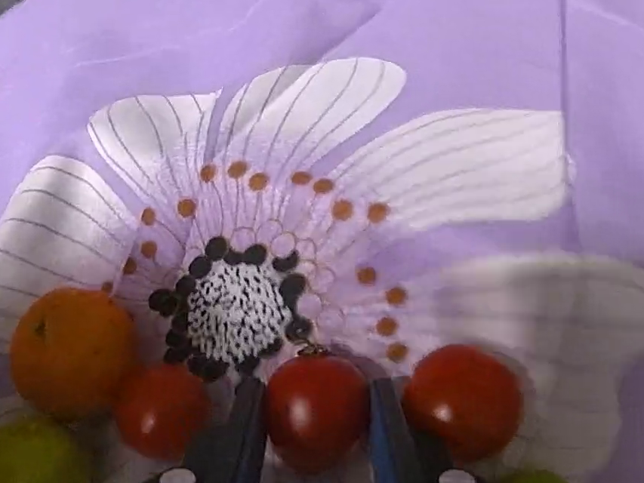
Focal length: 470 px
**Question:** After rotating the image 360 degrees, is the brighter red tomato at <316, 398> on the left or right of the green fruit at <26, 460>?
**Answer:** Right.

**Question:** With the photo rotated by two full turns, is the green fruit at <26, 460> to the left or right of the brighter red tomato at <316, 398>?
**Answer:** Left.

